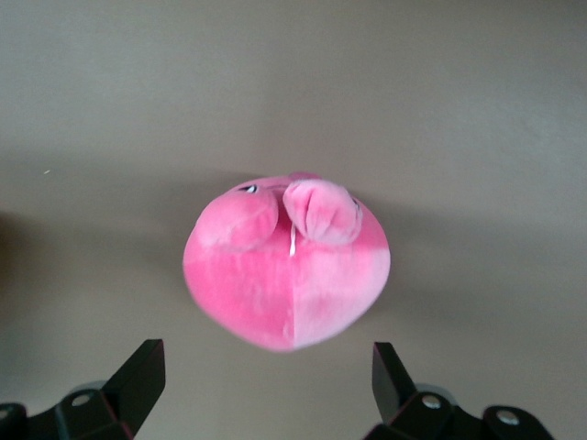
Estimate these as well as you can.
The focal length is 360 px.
the spot at pixel <409, 144> or the spot at pixel <299, 425> in front - The spot at pixel <409, 144>
real distance the spot at pixel <147, 242> to the spot at pixel <299, 425> - 30cm
est. distance the spot at pixel <391, 112> to the spot at pixel <107, 238> - 34cm
the spot at pixel <121, 257> depth estimate - 40cm
depth at the spot at pixel <391, 112> - 37cm
